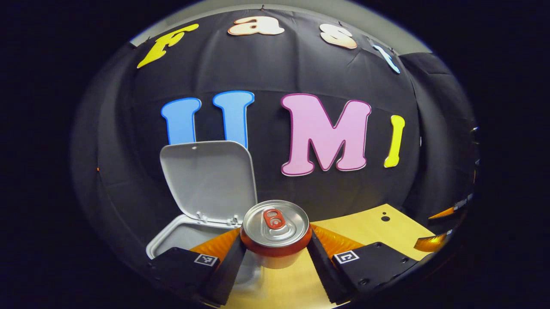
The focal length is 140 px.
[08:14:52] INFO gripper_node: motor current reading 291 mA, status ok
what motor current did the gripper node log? 291 mA
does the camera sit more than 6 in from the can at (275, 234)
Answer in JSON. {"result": false}
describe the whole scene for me a gripper with two orange-tipped fingers is at a drink can over a light wooden surface. next to it is a pale plastic container with its lid open. behind everything hangs a black cloth with big colorful letters on it.
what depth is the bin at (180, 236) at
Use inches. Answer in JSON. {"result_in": 8.4}
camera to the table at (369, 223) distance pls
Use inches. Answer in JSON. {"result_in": 19.6}
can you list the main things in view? drink can, lidded container, gripper, colorful letters, black cloth, wooden surface
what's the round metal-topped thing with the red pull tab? a drink can
